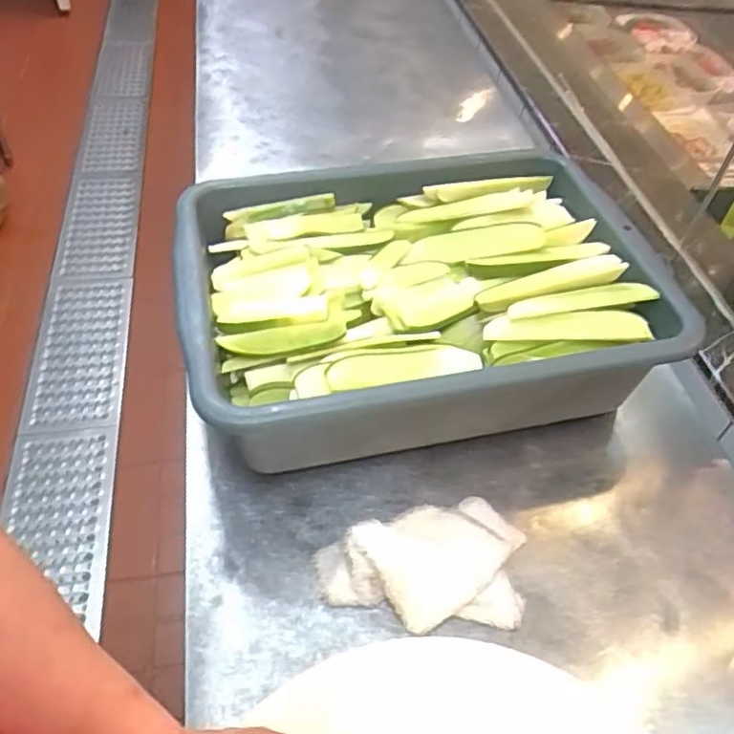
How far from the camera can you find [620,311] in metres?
0.707

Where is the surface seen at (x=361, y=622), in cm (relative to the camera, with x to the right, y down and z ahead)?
(-0.5, 23.4, 58.8)

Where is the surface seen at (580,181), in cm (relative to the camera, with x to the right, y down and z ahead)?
(29.6, -25.8, 88.9)

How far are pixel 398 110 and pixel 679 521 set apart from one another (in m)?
0.890

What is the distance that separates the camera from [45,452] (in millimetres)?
1567

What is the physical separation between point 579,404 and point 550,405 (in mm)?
51

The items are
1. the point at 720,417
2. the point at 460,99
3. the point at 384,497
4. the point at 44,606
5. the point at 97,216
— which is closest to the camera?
the point at 44,606

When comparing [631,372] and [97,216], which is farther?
[97,216]

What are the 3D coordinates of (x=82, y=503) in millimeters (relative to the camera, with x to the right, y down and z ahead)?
(-663, 318, 1496)

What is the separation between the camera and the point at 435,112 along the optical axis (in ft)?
4.153

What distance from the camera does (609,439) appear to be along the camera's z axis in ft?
2.507

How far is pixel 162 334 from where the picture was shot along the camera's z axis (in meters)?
2.014

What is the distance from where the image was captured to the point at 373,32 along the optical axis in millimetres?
1702

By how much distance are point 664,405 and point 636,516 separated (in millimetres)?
181

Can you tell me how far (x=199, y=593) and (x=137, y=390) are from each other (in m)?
1.460

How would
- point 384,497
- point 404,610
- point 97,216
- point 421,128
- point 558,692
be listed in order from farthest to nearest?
point 97,216 > point 421,128 > point 384,497 > point 404,610 > point 558,692

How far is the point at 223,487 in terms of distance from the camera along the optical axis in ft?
2.196

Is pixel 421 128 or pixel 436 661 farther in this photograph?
pixel 421 128

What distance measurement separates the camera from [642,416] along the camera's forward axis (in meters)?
0.791

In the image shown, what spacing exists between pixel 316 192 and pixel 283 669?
1.793 feet

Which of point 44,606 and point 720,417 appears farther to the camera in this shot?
point 720,417

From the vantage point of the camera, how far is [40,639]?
0.349 m

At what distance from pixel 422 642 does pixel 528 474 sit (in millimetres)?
242
